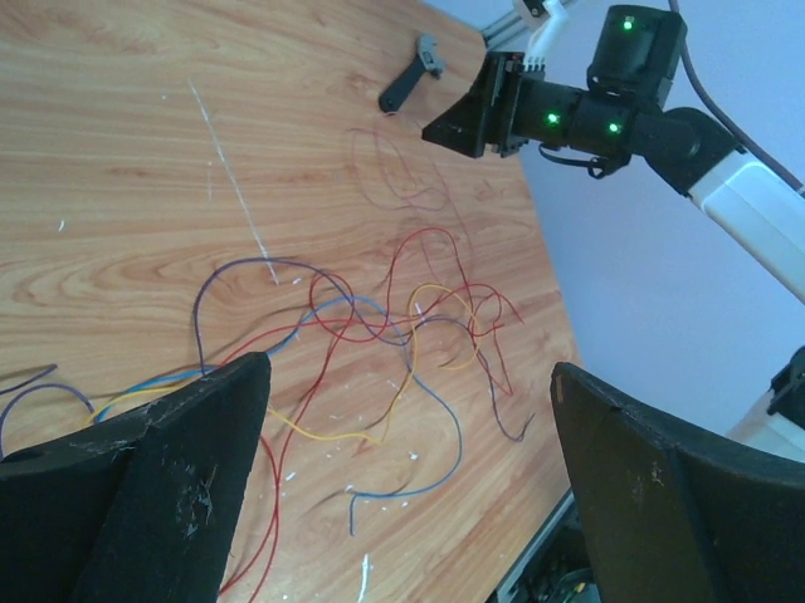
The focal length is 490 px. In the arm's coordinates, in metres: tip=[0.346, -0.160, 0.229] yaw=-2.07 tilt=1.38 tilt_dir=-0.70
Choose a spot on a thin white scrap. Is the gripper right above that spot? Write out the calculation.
Thin white scrap: pixel (222, 156)
Spot straight below the gripper: (146, 436)
Error right in the image ~ 0.004 m
Error up in the image ~ 0.212 m
Image right, in the arm's axes = (cos(yaw), sin(yaw)) = (cos(-2.07), sin(-2.07)) = (-0.479, -0.878)
Image up, in the arm's axes = (-sin(yaw), cos(yaw)) = (0.878, -0.479)
Move = error right * image right + error up * image up = 0.004 * (-0.479, -0.878) + 0.212 * (0.878, -0.479) = (0.184, -0.105) m
Target = tip + move = (0.346, -0.160) + (0.184, -0.105) = (0.530, -0.265) m
Distance to move = sqrt(0.184**2 + (-0.105)**2) = 0.212 m
Lined up (within 0.02 m)? 0.212 >= 0.02, so no
